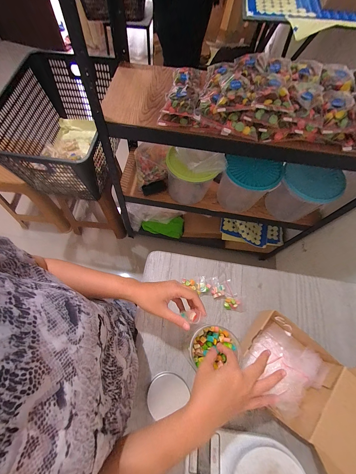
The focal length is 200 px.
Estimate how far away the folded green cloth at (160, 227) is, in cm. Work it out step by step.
Opposite edges: (141, 227), (183, 227)
Physical span ≈ 25.0 cm
Span in pixels = 183 - 141 = 42 px
Distance = focal length * physical span / span in pixels = 200 * 25.0 / 42 = 119.0 cm
